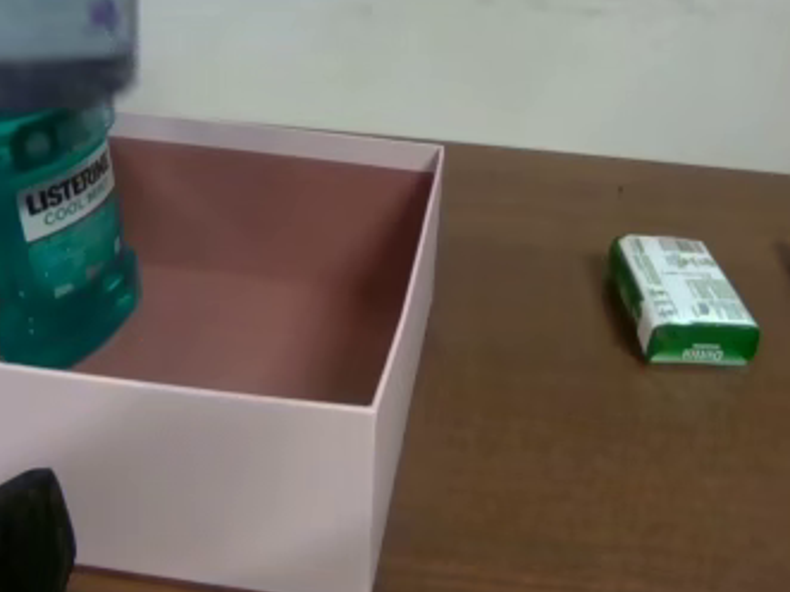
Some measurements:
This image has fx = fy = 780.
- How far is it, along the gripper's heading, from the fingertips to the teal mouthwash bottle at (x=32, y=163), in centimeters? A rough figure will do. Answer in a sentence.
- The forward distance from the fingertips along the gripper's axis to the teal mouthwash bottle at (x=32, y=163) is 21 cm.
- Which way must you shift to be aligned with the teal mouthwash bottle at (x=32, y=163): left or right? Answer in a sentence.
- Relative to my fingers, the teal mouthwash bottle at (x=32, y=163) is on my left.
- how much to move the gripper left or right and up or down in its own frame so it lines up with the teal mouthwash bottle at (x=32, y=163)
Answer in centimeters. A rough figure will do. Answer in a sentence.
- Aligning the claw with the teal mouthwash bottle at (x=32, y=163) in the gripper frame takes 16 cm to the left and 3 cm down.
